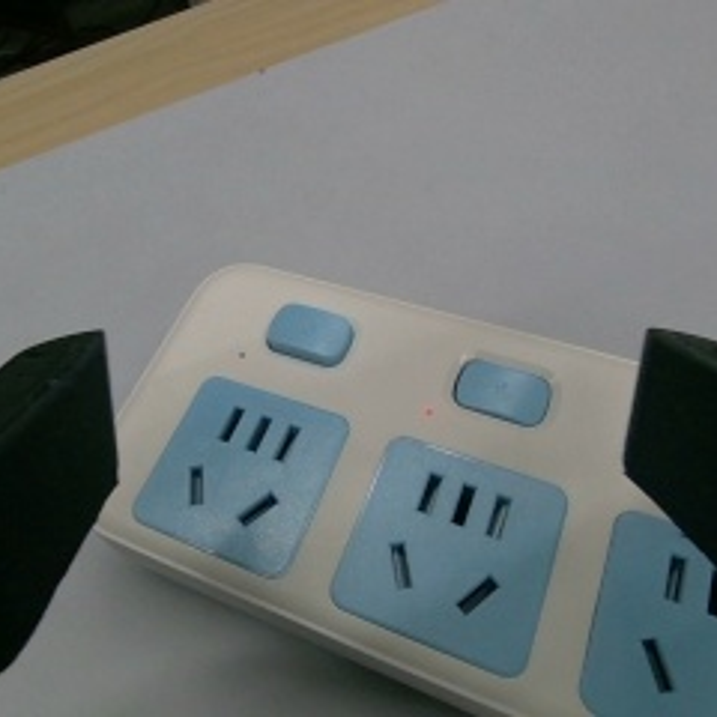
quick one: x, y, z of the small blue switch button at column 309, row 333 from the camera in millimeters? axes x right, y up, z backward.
(-4, 6, -139)

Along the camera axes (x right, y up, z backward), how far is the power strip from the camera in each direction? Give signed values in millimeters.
(9, -24, -122)

